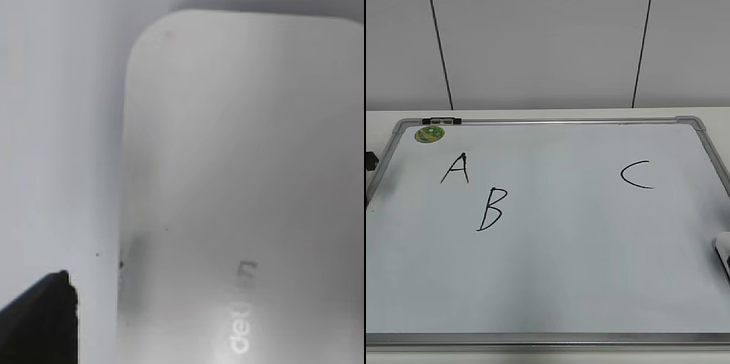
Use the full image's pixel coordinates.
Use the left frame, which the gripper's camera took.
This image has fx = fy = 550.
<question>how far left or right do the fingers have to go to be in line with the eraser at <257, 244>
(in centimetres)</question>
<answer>Right by 0.5 centimeters.</answer>
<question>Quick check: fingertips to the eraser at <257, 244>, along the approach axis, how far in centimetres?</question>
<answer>1.9 centimeters.</answer>
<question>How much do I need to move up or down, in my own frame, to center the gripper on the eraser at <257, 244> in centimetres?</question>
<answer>Up by 0.4 centimeters.</answer>
